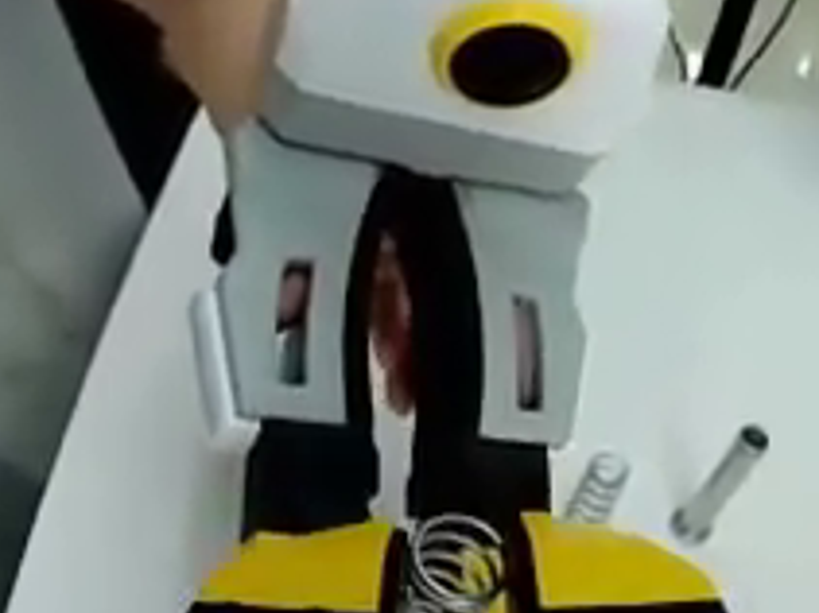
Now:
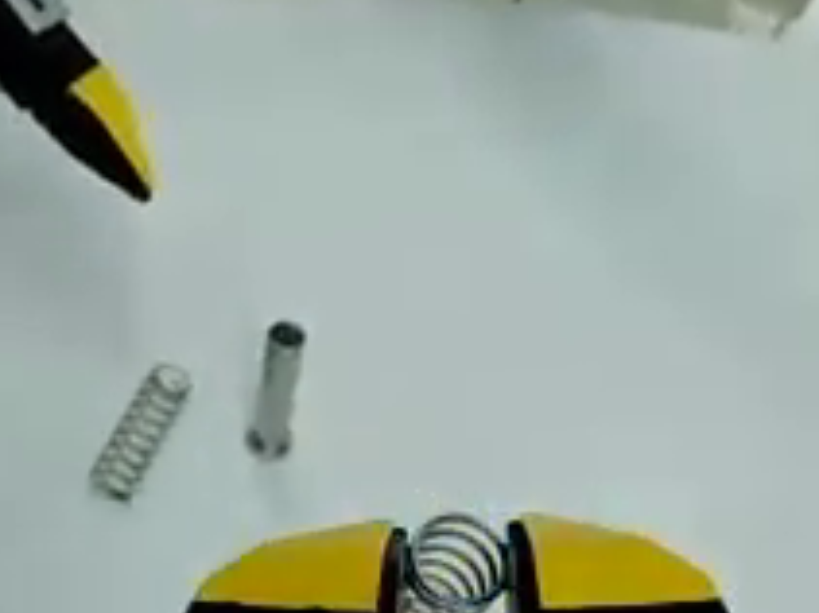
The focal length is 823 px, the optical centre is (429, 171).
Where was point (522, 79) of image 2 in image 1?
out of view
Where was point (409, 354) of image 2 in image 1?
[800, 454]
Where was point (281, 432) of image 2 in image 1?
[706, 520]
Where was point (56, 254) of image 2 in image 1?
hidden
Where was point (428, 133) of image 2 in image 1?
[792, 244]
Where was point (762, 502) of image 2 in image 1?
out of view
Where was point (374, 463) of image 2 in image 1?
[778, 550]
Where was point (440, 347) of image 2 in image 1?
out of view
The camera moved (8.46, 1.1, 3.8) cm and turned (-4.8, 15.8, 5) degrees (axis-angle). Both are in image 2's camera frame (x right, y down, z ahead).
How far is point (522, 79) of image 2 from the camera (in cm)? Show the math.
Same point in image 1: out of view, so can't triangulate
Estimated depth: about 54.4 cm
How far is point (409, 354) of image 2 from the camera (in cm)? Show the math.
Same point in image 1: (800, 454)
Lens distortion: too large to triangulate
Estimated depth: about 32.2 cm
